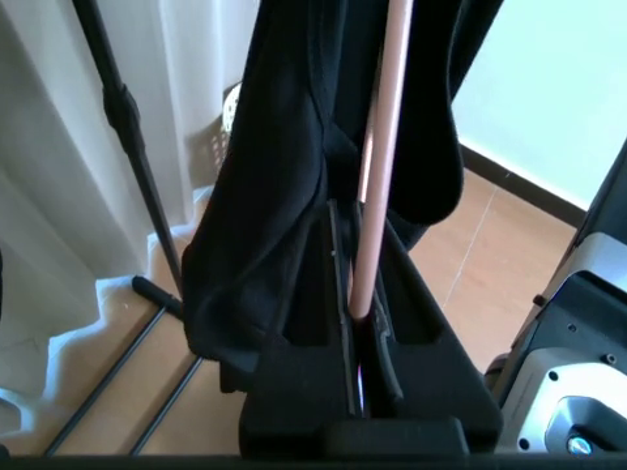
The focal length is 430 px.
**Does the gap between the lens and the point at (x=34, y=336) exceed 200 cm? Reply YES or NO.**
NO

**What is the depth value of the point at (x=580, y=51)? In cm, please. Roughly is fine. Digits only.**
114

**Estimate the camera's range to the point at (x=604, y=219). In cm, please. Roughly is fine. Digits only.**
41

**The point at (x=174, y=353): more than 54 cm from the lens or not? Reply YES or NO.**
YES

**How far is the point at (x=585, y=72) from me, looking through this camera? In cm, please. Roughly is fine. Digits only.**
117

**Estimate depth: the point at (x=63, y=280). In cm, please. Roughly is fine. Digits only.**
98

